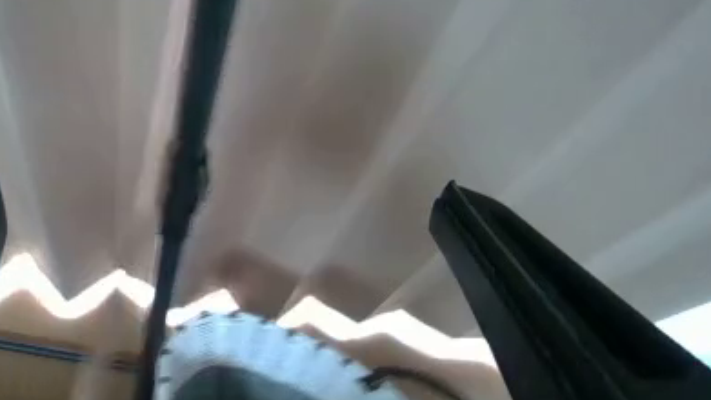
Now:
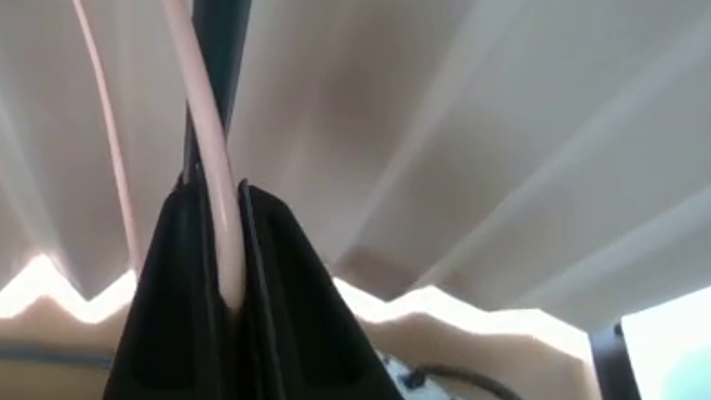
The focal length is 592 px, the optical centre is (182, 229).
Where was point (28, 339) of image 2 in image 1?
[1, 329]
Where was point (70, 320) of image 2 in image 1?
[45, 315]
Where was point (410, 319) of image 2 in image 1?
[374, 339]
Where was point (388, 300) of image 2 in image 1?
[358, 321]
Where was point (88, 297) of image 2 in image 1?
[67, 294]
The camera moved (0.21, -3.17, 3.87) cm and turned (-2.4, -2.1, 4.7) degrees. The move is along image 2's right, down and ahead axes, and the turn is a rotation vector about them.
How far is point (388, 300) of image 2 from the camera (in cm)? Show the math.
Same point in image 1: (358, 321)
Lens distortion: small
Without the rotation = (358, 321) rotated by (2.4, 2.1, -4.7) degrees = (387, 281)
Shift in y = 281 - 300 = -19 px
Pixels from centre = 281 - 229 = 52 px
Depth = (focal length * move down - pixels from centre * move ahead) / shift = (592 * (-3.17) - 52 * 3.87) / (-19) = (-1876.64 - 201.24) / (-19) = -2077.88 / (-19) = 109.4 cm
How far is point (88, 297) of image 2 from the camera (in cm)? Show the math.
Same point in image 1: (67, 294)
Lens distortion: small
Without the rotation = (67, 294) rotated by (2.4, 2.1, -4.7) degrees = (94, 277)
Shift in y = 277 - 297 = -20 px
Pixels from centre = 277 - 229 = 48 px
Depth = (focal length * move down - pixels from centre * move ahead) / shift = (592 * (-3.17) - 48 * 3.87) / (-20) = (-1876.64 - 185.76) / (-20) = -2062.4 / (-20) = 103.1 cm
